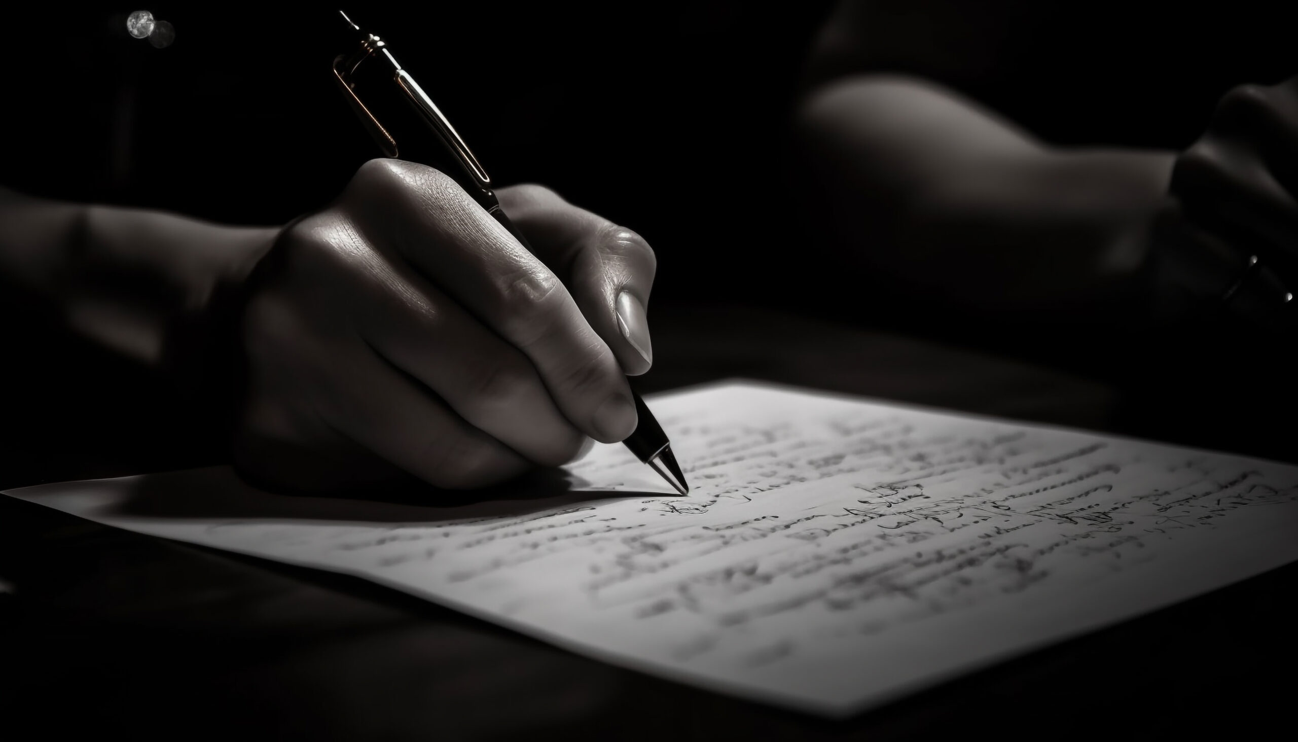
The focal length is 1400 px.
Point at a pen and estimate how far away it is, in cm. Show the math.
Location: (474, 182)
Endpoints: (341, 14), (688, 490)
Span in the image = sqrt((688 - 341)**2 + (490 - 14)**2) = 589 px
True span ~ 13.0 cm
Depth = focal length * true span / span in the image = 1400 * 13.0 / 589 = 30.9 cm
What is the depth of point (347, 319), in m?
0.29
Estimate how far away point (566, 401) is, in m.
0.29
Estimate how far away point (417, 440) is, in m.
0.29
